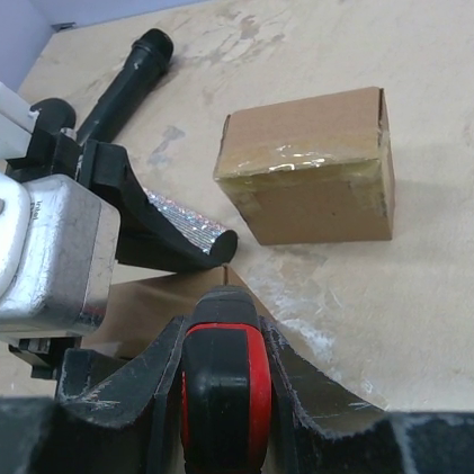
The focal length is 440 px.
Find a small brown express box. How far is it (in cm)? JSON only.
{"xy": [303, 167], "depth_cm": 28.3}
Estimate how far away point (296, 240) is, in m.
0.372
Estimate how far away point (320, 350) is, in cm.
32.9
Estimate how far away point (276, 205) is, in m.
0.329
